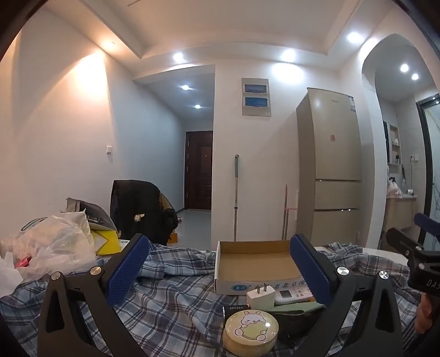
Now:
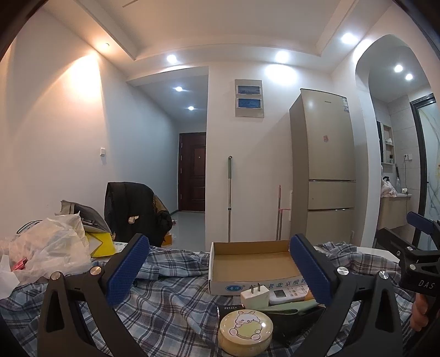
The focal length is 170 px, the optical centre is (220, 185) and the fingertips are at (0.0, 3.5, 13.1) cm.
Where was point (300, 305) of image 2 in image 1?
[306, 306]
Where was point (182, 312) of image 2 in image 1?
[187, 311]
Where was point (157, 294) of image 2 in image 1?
[162, 292]
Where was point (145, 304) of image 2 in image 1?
[150, 303]
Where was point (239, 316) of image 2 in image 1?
[245, 316]
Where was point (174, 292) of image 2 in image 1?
[180, 291]
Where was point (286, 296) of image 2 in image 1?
[292, 297]
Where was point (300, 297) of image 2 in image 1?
[306, 298]
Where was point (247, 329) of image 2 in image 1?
[253, 329]
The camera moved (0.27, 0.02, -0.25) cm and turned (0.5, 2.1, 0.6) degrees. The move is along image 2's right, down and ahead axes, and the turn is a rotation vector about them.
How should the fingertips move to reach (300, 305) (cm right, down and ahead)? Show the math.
Match in image 1: (306, 306)
Lens distortion: too large to triangulate
Estimated depth ≈ 18.8 cm
Right of the camera ≈ 12.3 cm
Down from the camera ≈ 18.4 cm
From the fingertips = (right, down, depth) − fingertips = (12.3, 18.4, 18.8) − (0.0, 3.5, 13.1) = (12.3, 14.9, 5.7) cm
Would closing now pinch that exact spot? no
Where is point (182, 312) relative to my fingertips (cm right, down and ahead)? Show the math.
Match in image 1: (187, 311)
Lens distortion: too large to triangulate
Estimated depth ≈ 20.7 cm
Right of the camera ≈ -6.0 cm
Down from the camera ≈ 20.1 cm
From the fingertips = (right, down, depth) − fingertips = (-6.0, 20.1, 20.7) − (0.0, 3.5, 13.1) = (-6.0, 16.6, 7.6) cm
Would closing now pinch that exact spot? no
